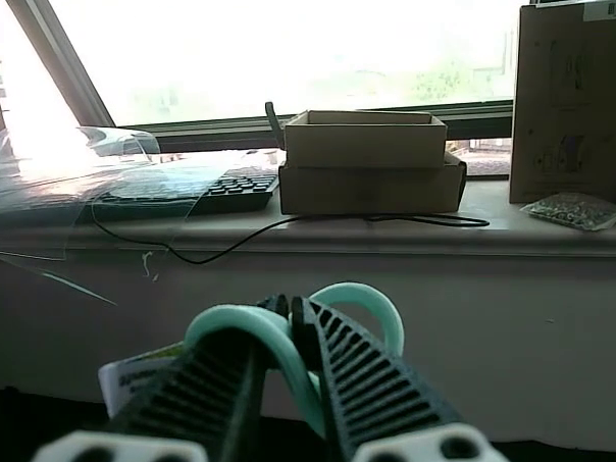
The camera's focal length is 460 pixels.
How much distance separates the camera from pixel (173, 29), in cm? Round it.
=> 68
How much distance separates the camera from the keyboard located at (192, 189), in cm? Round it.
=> 48
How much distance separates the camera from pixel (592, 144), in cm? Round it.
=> 38
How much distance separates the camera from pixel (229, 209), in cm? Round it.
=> 45
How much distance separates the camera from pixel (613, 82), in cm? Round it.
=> 36
